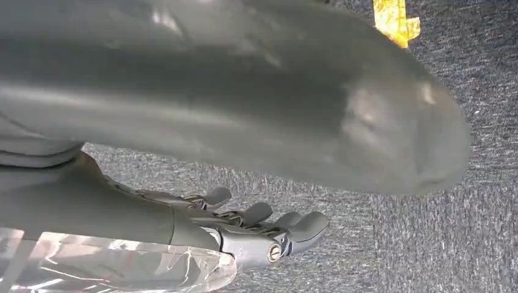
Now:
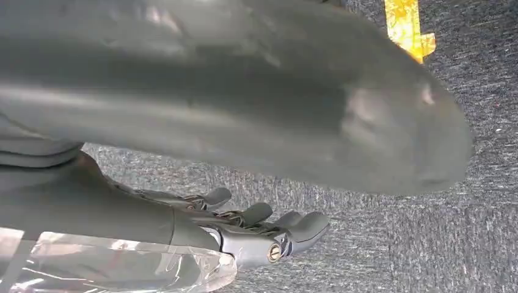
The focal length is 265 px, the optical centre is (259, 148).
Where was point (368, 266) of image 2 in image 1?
[354, 245]
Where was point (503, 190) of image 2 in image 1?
[479, 170]
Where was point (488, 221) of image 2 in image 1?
[465, 199]
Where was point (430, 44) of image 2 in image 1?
[415, 28]
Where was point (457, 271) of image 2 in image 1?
[436, 247]
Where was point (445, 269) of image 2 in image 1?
[425, 246]
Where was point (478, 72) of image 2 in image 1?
[460, 56]
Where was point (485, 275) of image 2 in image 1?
[462, 250]
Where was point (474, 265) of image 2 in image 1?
[451, 241]
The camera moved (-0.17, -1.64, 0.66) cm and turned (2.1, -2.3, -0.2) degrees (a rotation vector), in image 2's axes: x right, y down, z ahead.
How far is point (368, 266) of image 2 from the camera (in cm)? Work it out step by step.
In image 1: (354, 245)
Lens distortion: small
With the camera's turn undone = (354, 245) rotated by (-2.1, 2.3, 0.2) degrees = (367, 258)
Parallax in y = 258 − 266 = -8 px, too small to triangulate
Estimated depth ≈ 61.7 cm
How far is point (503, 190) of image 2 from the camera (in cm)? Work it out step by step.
In image 1: (479, 170)
Lens distortion: small
With the camera's turn undone = (479, 170) rotated by (-2.1, 2.3, 0.2) degrees = (498, 182)
Parallax in y = 182 − 190 = -8 px, too small to triangulate
Estimated depth ≈ 50.3 cm
